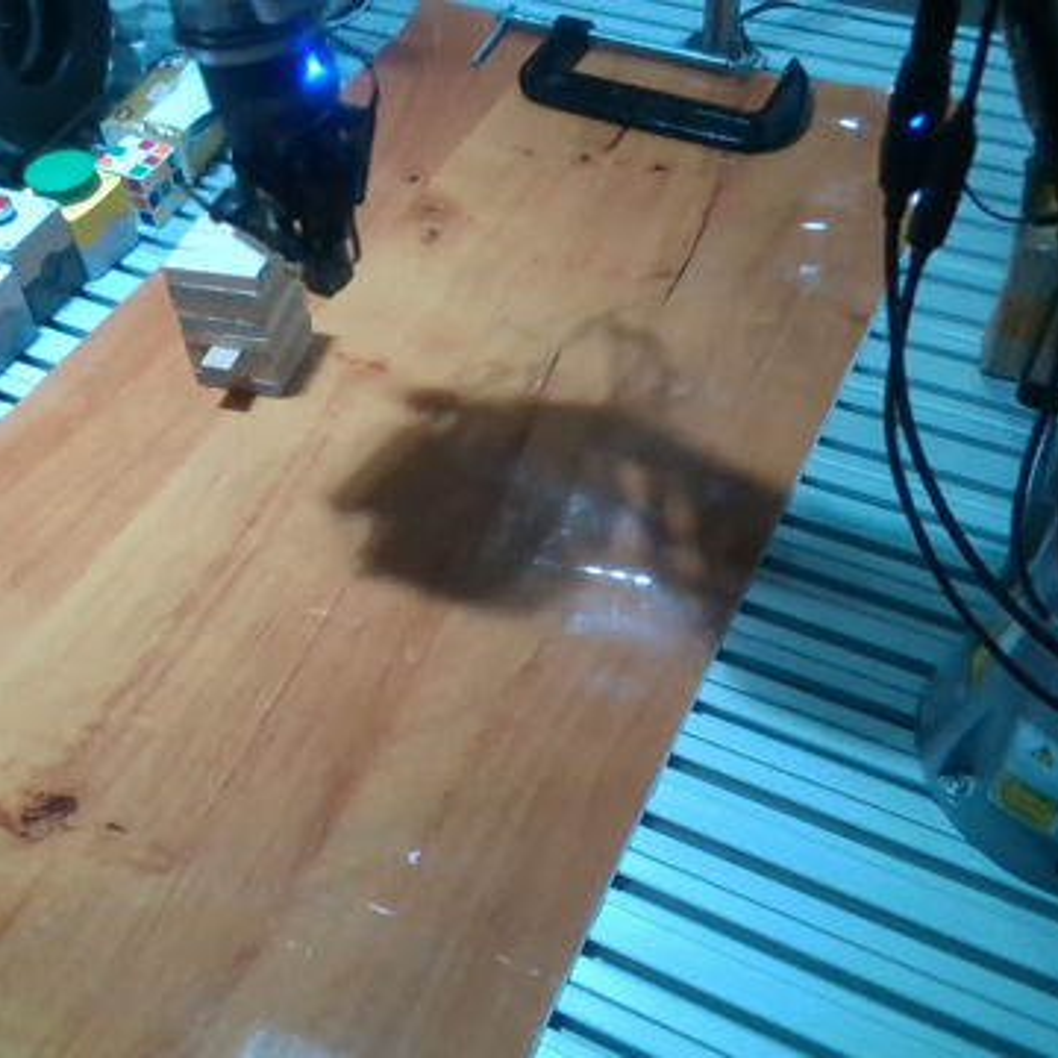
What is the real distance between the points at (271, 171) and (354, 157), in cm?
7.6
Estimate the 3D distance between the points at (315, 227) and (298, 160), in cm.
5.3
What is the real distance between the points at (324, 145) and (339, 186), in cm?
3.3
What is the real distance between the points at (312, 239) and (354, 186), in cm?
4.6
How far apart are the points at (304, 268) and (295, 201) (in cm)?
5.5
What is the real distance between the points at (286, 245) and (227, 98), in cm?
9.6
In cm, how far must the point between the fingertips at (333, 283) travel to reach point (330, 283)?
1.8
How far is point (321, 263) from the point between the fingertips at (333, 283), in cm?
2.9
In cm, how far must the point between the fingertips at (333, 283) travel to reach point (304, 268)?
3.0
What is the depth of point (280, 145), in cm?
78.6
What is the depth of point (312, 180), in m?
0.818
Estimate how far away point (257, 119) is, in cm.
75.6
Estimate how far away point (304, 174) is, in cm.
79.8
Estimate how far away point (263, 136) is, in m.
0.764
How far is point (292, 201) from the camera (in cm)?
81.1
